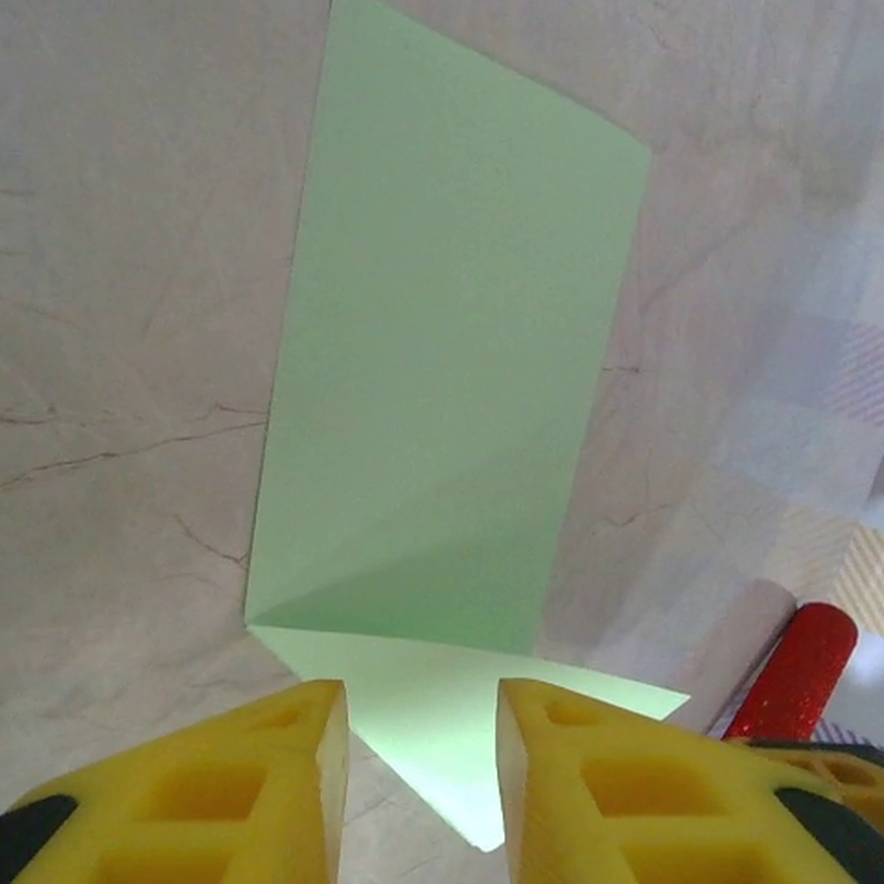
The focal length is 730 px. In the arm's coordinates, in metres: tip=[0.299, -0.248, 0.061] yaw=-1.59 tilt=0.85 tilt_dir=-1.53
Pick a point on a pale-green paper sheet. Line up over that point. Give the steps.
Pale-green paper sheet: pixel (472, 201)
Spot straight below the gripper: (227, 593)
Offset right in the image ≈ 0.058 m
Offset up in the image ≈ 0.057 m
Image right, in the arm's axes = (cos(yaw), sin(yaw)) = (cos(-1.59), sin(-1.59)) = (-0.019, -1.000)
Image up, in the arm's axes = (-sin(yaw), cos(yaw)) = (1.000, -0.019)
Move = offset right * image right + offset up * image up = 0.058 * (-0.019, -1.000) + 0.057 * (1.000, -0.019) = (0.056, -0.059) m
Goal = tip + move = (0.299, -0.248) + (0.056, -0.059) = (0.355, -0.307) m
Distance to move = sqrt(0.056^2 + (-0.059)^2) = 0.081 m
Already lined up (within 0.02 m)? 0.081 >= 0.02, so no
